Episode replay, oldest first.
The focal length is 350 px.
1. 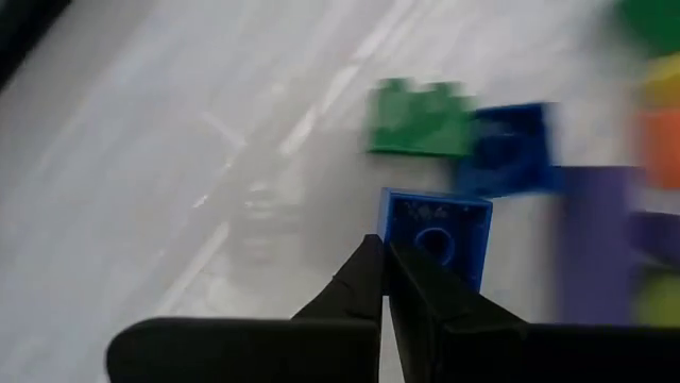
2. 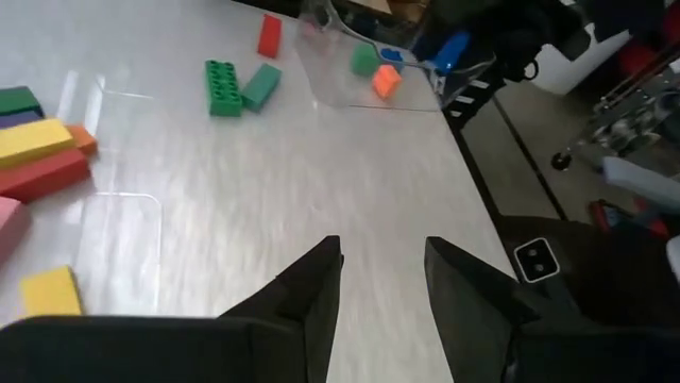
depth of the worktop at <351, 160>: 412 millimeters
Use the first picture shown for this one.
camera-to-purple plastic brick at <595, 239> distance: 127 millimeters
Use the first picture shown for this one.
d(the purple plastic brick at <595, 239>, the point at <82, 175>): 205 millimeters
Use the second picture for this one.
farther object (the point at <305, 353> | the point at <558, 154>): the point at <558, 154>
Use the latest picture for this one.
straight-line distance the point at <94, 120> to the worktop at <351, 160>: 259 millimeters
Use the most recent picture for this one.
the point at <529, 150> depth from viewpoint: 2209 millimeters
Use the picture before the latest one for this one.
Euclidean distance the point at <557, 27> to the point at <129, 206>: 192 millimeters
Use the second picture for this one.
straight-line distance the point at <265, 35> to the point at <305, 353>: 469 millimeters
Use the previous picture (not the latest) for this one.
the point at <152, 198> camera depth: 143 millimeters
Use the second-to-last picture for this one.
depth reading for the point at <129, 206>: 144 millimeters
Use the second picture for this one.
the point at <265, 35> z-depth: 454 millimeters
